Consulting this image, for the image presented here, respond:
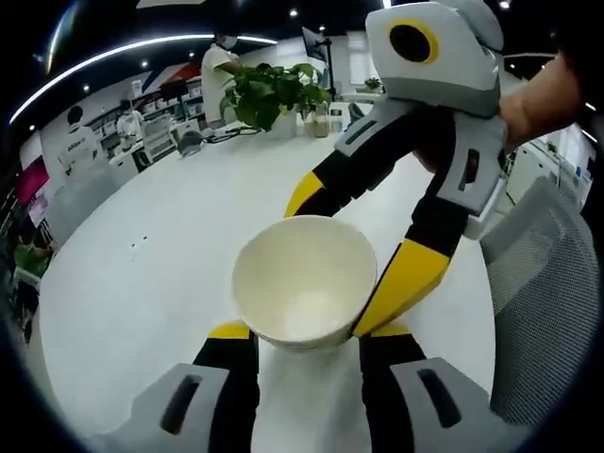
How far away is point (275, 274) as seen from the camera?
104 millimetres

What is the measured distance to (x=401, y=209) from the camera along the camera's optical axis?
0.318 meters

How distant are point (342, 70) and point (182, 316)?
5866mm

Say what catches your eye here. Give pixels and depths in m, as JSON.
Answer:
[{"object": "potted plant", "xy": [274, 92], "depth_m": 0.506}, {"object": "table", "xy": [160, 255], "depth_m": 0.275}]

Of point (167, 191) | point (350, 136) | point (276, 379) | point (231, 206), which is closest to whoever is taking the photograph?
point (350, 136)

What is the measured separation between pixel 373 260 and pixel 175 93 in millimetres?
4128

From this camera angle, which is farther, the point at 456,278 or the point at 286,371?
the point at 456,278

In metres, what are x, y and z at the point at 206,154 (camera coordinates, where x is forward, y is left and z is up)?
(0.665, 0.386, 0.276)

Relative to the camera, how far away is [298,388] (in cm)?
13.7

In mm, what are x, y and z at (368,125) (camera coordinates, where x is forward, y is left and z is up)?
(117, -41, 67)

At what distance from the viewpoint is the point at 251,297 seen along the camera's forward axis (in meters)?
0.089

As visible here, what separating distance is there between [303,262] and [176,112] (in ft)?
14.999

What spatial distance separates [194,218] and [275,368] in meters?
0.309

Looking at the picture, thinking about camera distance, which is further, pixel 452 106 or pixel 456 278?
pixel 456 278

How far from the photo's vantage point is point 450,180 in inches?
2.76

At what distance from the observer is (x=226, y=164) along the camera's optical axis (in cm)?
54.2

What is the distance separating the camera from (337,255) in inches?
4.16

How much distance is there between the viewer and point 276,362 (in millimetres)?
158
